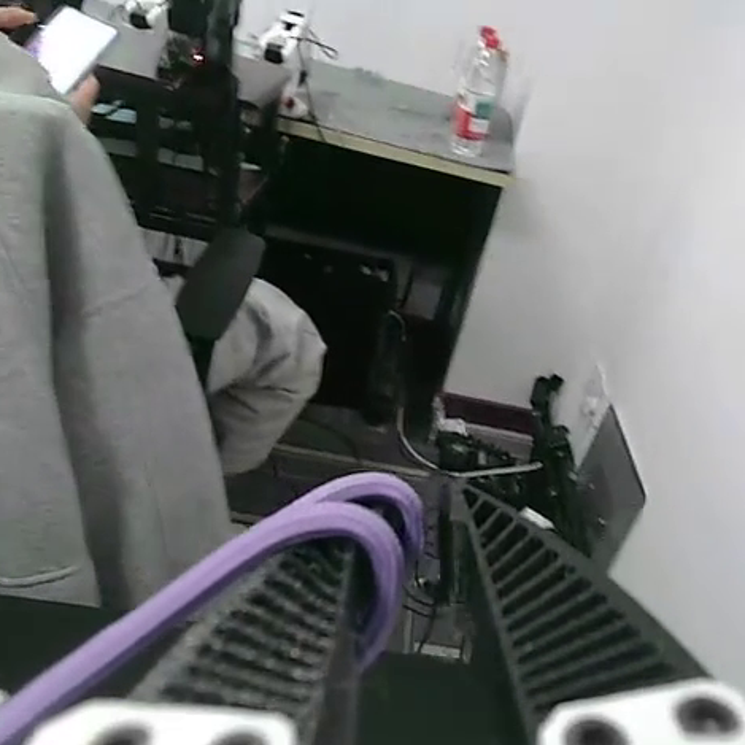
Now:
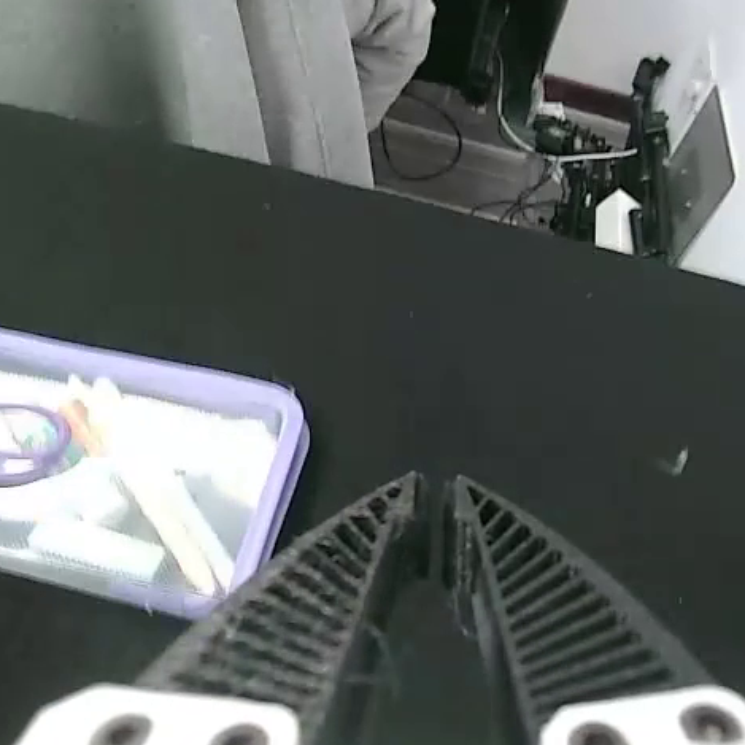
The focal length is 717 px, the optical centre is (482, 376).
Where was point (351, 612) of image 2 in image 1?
on the gripper
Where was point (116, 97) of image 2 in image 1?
out of view
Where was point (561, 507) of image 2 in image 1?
out of view
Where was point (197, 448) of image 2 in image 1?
out of view
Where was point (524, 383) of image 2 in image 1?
out of view
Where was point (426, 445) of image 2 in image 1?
out of view
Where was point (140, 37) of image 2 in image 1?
out of view
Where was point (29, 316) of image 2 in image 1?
out of view
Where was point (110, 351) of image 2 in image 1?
out of view
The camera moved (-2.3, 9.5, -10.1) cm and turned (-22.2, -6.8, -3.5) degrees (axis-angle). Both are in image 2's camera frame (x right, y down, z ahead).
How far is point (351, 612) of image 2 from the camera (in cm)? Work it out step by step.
Same point in image 1: it moves with the camera, so can't triangulate
Depth by eye: about 9.6 cm
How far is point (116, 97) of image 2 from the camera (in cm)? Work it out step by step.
Same point in image 1: out of view, so can't triangulate
Depth by eye: about 58.3 cm
